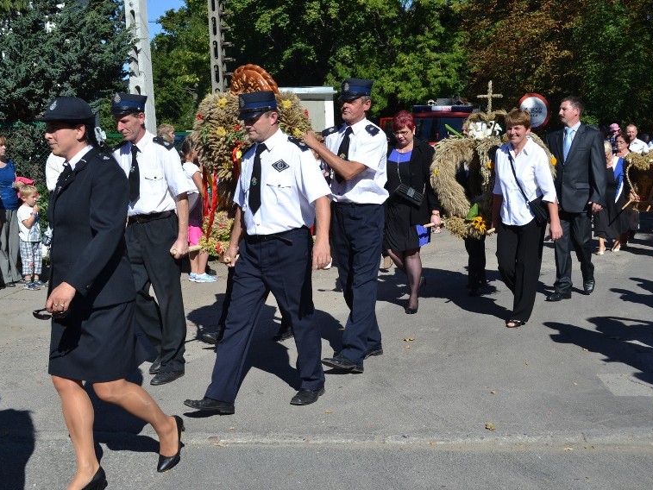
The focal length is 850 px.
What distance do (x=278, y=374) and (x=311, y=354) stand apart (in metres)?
0.83

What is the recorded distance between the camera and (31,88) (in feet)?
38.1

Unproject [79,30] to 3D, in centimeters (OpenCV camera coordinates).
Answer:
(-350, -304, 1205)

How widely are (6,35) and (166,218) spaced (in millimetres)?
6561

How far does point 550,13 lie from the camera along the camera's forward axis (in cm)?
2341

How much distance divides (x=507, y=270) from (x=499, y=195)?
71 centimetres

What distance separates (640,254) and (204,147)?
24.7 ft

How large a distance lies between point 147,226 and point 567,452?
326 centimetres

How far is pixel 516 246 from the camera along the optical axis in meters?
7.91

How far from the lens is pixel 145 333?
6.56 meters

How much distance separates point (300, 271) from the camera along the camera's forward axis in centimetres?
555

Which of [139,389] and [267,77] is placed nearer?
[139,389]

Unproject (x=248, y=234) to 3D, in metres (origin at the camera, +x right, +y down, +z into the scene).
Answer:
(-0.51, -0.07, 5.57)

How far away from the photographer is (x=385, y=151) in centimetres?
651

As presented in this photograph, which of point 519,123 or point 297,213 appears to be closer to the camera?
point 297,213

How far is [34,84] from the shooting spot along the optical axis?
38.3 feet

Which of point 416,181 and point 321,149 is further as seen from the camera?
point 416,181

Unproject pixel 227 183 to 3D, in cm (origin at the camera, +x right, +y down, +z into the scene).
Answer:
(-84, -52, 722)

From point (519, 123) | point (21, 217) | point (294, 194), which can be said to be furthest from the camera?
point (21, 217)

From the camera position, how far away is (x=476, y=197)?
28.4 feet

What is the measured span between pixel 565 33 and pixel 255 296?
19320 millimetres

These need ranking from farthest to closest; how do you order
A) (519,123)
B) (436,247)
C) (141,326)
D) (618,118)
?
(618,118) > (436,247) > (519,123) > (141,326)

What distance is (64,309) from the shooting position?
3.97 meters
